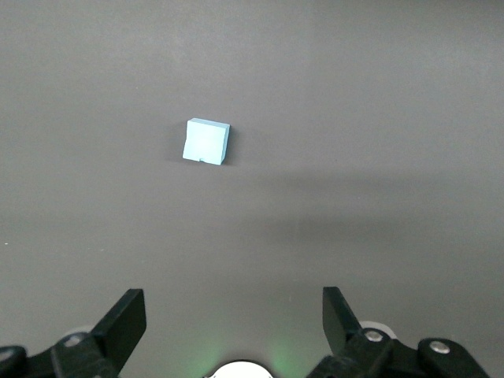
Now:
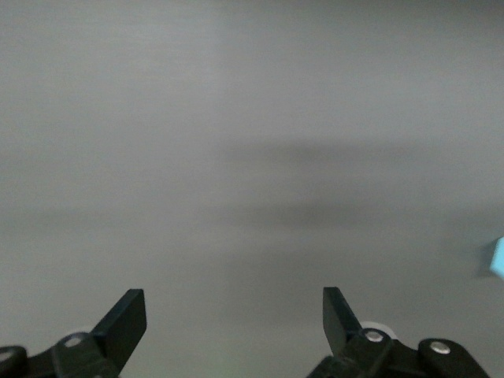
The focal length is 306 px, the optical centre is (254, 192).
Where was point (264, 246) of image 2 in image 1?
[339, 193]
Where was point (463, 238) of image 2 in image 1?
out of view
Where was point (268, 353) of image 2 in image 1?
hidden
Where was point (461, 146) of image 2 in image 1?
out of view
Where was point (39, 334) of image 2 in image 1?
[144, 265]
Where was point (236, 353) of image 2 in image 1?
[306, 293]
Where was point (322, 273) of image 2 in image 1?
[387, 220]
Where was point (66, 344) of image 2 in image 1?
on the gripper
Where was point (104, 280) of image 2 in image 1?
[202, 219]
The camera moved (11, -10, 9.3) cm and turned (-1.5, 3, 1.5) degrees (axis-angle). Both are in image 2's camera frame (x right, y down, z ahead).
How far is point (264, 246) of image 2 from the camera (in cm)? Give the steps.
Same point in image 1: (339, 193)
Lens distortion: small
Without the rotation = (339, 193) rotated by (1.5, -3, -1.5) degrees = (322, 183)
Shift in y = 183 - 246 = -63 px
Pixels from centre = 183 - 192 = -9 px
Depth = (focal length × move down - pixels from centre × move ahead) / shift = (306 × (-10) - (-9) × 9.3) / (-63) = (-3060 - (-83.7)) / (-63) = -2976.3 / (-63) = 47.2 cm
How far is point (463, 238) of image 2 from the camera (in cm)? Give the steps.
Same point in image 1: out of view, so can't triangulate
Estimated depth ≈ 48.5 cm
